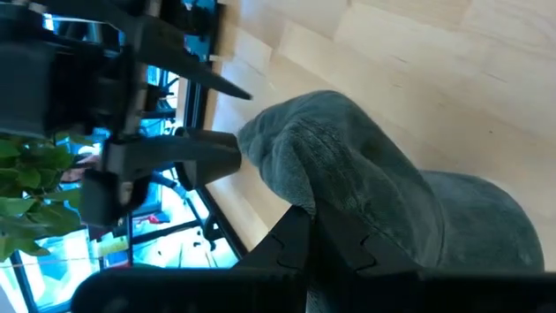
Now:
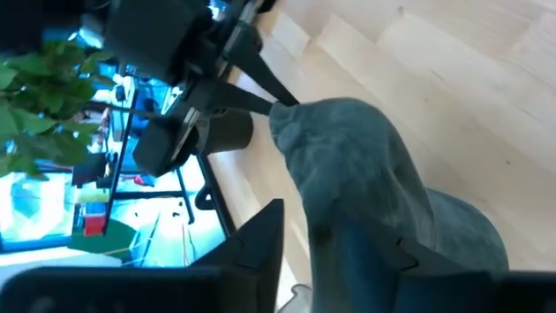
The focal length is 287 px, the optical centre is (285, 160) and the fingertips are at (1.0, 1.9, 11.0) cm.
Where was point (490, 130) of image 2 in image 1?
[464, 103]
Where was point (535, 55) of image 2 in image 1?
[489, 17]
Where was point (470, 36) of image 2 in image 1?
[422, 13]
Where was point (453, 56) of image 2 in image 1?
[410, 36]
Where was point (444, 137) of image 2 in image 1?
[422, 120]
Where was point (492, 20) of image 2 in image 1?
out of view
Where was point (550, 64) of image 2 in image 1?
[505, 23]
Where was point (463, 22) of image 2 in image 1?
[412, 1]
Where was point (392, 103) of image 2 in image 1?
[364, 96]
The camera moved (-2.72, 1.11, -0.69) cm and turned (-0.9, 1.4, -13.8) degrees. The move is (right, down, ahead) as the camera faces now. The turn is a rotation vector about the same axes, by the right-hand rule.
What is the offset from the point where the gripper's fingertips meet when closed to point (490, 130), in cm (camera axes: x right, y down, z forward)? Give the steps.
In image 1: (464, 103)
Lens distortion: small
With the camera's turn undone = (464, 103) rotated by (0.9, -1.4, 13.8) degrees = (464, 142)
Parallax in x = 464 − 490 = -26 px
Pixels from centre = 464 − 285 = 179 px
Depth = (focal length × move right − pixels from centre × move ahead) ÷ parallax = (287 × (-2.72) − 179 × (-0.69)) ÷ (-26) = (-780.64 − (-123.51)) ÷ (-26) = -657.13 ÷ (-26) = 25.3 cm
Right of the camera ≈ 18.3 cm
Down from the camera ≈ -2.7 cm
Offset = (right, down, depth) − fingertips = (18.3, -2.7, 25.3) − (1.0, 1.9, 11.0) = (17.3, -4.6, 14.3) cm
Between the fingers? no
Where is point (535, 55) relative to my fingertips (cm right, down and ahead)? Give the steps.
In image 1: (489, 17)
Lens distortion: small
With the camera's turn undone = (489, 17) rotated by (0.9, -1.4, 13.8) degrees = (508, 66)
Parallax in x = 508 − 535 = -27 px
Pixels from centre = 508 − 285 = 223 px
Depth = (focal length × move right − pixels from centre × move ahead) ÷ parallax = (287 × (-2.72) − 223 × (-0.69)) ÷ (-27) = (-780.64 − (-153.87)) ÷ (-27) = -626.77 ÷ (-27) = 23.2 cm
Right of the camera ≈ 20.5 cm
Down from the camera ≈ -8.6 cm
Offset = (right, down, depth) − fingertips = (20.5, -8.6, 23.2) − (1.0, 1.9, 11.0) = (19.5, -10.5, 12.2) cm
Between the fingers? no
